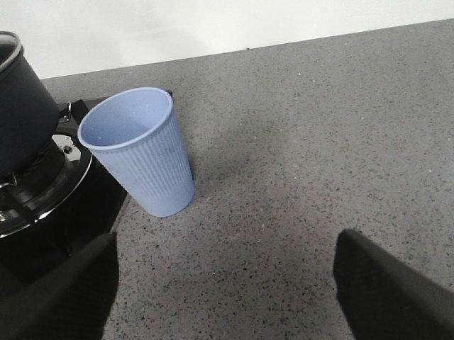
Q: Can you tell me if the light blue ribbed cup is too wide for a gripper that opens to 4 in? (yes/no)
A: no
Q: Which way across the photo must the light blue ribbed cup be dragged so that it reaches the metal-rimmed lid? Answer right or left.
A: left
Q: Say whether the metal-rimmed lid appears up or down from the light blue ribbed cup in the image.
A: up
